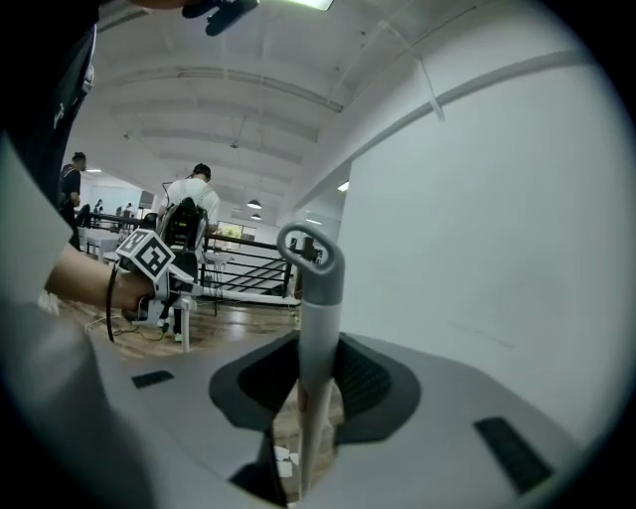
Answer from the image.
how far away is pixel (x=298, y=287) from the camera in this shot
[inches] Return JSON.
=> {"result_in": 104.4}
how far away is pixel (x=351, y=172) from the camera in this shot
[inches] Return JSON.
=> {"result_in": 57.5}
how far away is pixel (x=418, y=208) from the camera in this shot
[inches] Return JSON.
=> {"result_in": 28.1}
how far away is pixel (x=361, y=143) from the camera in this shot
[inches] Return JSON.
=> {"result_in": 48.5}
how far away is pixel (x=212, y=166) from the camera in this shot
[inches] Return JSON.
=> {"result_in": 164.4}
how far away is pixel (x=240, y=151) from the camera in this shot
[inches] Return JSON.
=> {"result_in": 138.9}
